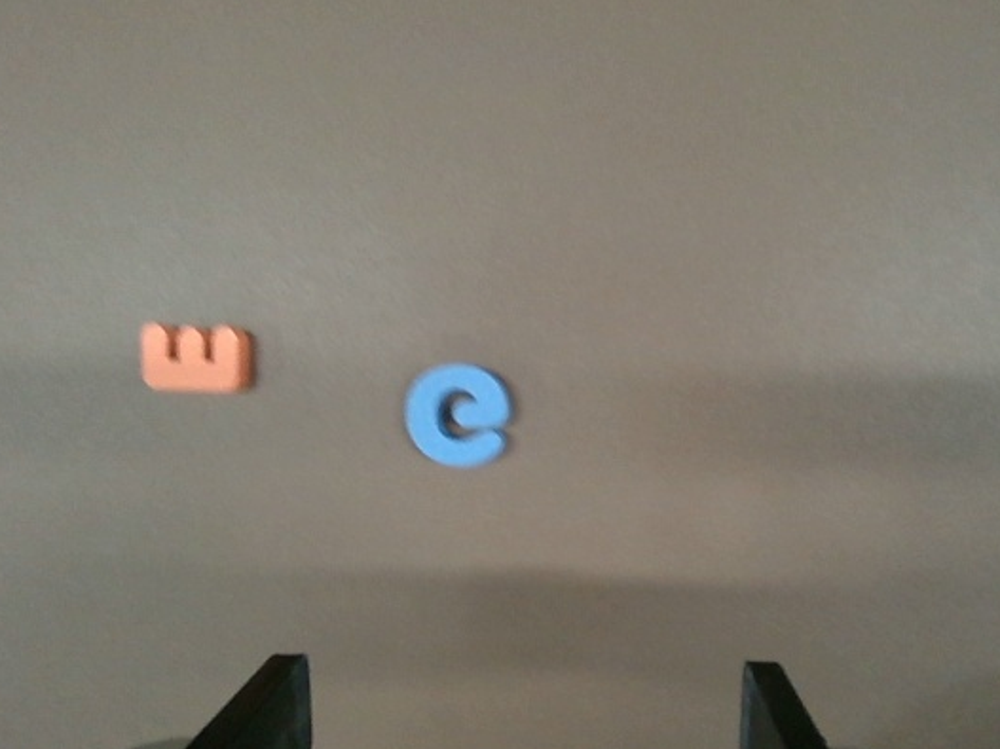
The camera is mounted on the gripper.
Report fingertip-to-blue letter seen at <460, 408> range.
Answer: 96 millimeters
